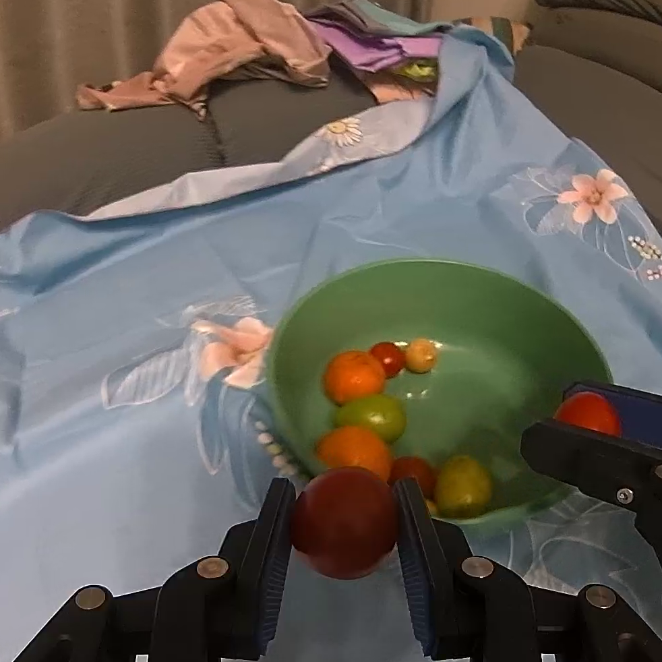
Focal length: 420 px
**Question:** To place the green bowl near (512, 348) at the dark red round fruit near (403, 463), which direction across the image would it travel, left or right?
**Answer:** left

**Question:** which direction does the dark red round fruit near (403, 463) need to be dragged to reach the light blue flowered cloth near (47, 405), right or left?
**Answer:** left

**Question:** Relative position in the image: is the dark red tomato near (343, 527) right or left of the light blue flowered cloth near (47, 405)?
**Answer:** right

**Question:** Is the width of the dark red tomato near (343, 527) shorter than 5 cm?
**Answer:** yes

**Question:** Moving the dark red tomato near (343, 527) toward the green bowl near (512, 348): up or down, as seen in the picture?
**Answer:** up

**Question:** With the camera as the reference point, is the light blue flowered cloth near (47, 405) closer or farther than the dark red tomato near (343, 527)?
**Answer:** farther

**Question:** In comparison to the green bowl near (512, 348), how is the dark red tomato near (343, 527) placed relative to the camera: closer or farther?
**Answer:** closer

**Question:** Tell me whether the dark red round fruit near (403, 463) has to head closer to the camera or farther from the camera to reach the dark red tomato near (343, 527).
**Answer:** closer

